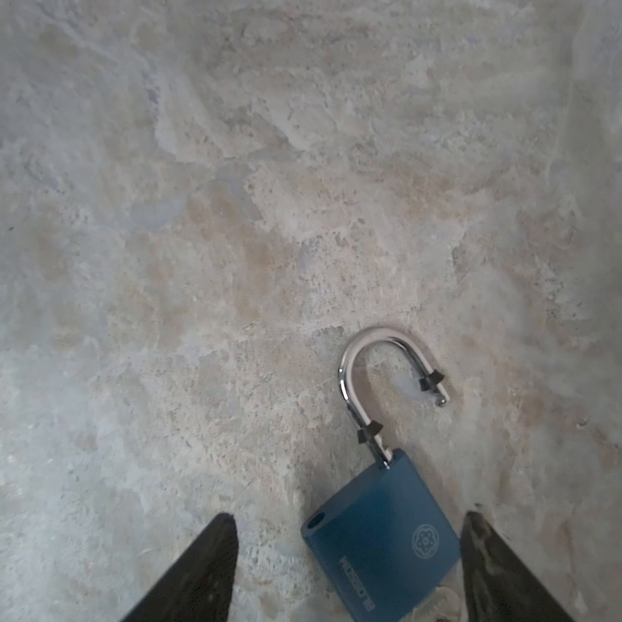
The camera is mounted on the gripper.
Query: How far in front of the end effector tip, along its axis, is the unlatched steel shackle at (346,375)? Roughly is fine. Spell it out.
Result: Five centimetres.
